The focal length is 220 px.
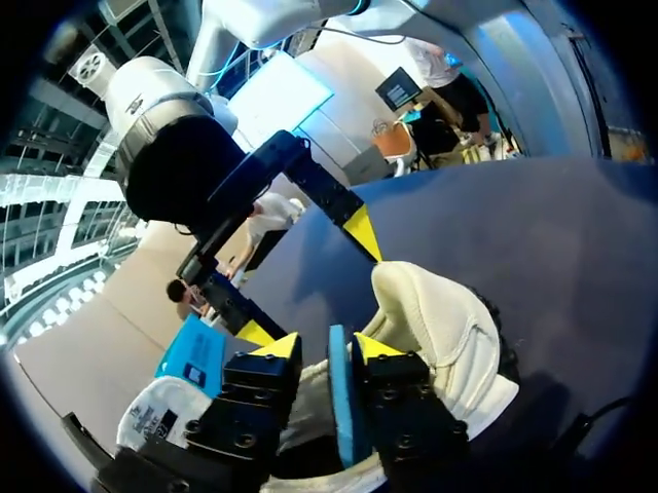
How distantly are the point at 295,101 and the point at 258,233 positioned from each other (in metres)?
1.21

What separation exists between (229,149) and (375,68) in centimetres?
311.3

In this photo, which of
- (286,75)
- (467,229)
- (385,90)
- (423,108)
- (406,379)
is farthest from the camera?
(385,90)

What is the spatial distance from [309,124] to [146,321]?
267.0 cm

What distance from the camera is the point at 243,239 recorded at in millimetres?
2098

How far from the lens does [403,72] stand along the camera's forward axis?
1528 mm

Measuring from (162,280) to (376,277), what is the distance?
9.203 feet

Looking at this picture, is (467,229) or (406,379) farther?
(467,229)

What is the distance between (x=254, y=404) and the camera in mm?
64

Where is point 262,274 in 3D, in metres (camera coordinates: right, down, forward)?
(-0.242, 0.087, 0.786)

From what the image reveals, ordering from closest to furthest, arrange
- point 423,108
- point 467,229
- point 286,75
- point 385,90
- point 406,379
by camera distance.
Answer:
1. point 406,379
2. point 467,229
3. point 286,75
4. point 423,108
5. point 385,90

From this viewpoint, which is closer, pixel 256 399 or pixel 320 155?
pixel 256 399

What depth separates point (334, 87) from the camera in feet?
6.02

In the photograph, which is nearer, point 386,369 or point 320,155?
point 386,369

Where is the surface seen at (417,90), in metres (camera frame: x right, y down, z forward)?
(0.925, -1.644, 1.631)

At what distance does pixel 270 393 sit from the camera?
2.76 inches

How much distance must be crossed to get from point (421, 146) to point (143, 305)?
3.50 metres

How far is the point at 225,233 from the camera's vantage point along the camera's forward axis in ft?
0.47

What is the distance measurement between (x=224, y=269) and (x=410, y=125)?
211.7 centimetres

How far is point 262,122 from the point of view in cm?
155.8

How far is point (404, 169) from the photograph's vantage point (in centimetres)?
138.7

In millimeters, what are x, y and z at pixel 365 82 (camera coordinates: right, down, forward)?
(454, -2015, 1989)

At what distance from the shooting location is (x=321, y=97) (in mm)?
1476
